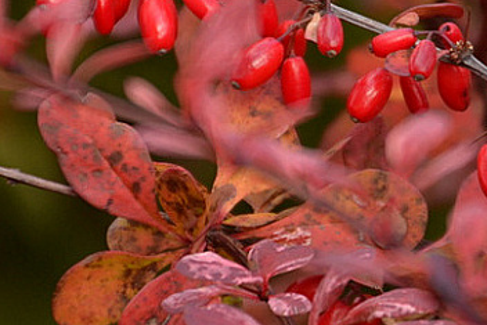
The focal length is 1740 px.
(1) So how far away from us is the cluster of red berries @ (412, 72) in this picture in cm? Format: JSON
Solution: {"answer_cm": 21.9}
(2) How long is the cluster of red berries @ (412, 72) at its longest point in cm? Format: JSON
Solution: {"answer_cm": 1.7}
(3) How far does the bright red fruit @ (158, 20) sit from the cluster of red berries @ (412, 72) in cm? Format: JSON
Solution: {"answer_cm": 3.7}
